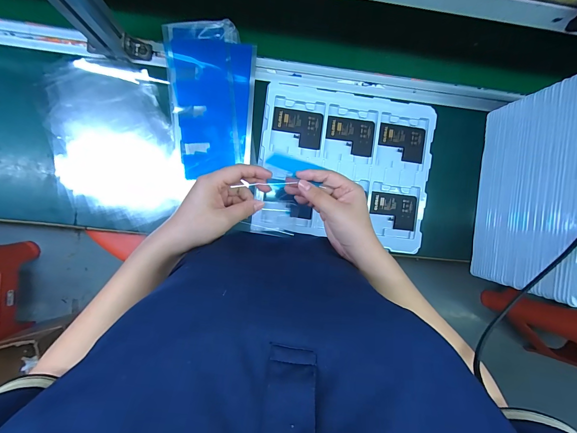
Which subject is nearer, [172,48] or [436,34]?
[172,48]

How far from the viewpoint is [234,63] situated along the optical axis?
0.49 metres

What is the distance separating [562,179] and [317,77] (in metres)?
0.42

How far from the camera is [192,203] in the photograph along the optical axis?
1.063 feet

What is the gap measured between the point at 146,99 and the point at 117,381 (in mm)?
491

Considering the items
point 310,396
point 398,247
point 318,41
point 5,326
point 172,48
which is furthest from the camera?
point 5,326

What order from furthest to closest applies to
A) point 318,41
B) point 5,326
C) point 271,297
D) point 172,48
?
point 5,326
point 318,41
point 172,48
point 271,297

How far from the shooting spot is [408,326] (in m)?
0.21

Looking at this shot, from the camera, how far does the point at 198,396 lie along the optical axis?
0.491 feet

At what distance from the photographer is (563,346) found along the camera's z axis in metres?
1.23

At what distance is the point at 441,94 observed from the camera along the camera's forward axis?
0.57m

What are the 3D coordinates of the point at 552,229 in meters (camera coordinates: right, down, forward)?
(0.382, 0.019, 0.425)

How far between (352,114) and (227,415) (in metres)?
0.52

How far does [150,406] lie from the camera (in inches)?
5.71

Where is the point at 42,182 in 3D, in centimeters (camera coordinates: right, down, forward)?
(-42.2, -5.8, 50.4)

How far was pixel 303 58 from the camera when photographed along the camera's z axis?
66.5 centimetres

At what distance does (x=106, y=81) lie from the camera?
49.9cm

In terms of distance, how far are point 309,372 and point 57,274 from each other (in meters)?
1.36

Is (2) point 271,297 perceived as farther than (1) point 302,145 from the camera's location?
No

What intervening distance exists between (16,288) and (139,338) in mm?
1253

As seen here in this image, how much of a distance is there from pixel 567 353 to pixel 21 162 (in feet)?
6.15

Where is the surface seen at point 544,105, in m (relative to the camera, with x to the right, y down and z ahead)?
(0.398, -0.173, 0.458)

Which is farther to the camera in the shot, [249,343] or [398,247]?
[398,247]
